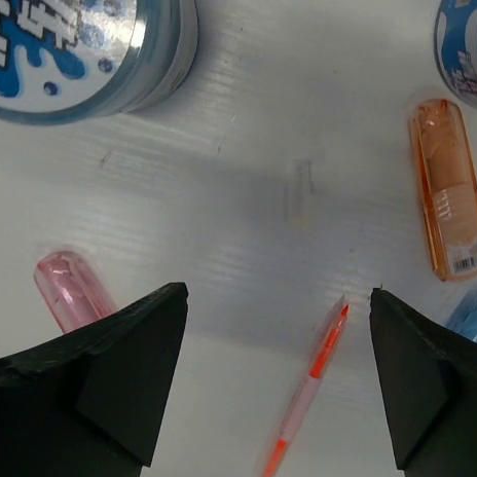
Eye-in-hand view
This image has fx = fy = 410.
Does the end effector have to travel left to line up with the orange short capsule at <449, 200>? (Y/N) N
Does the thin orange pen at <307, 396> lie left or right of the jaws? right
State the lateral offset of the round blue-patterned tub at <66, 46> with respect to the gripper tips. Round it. 5 cm to the left
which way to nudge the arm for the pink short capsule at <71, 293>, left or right left
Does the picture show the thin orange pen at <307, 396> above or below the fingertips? below
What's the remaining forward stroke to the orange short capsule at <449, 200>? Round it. roughly 5 cm
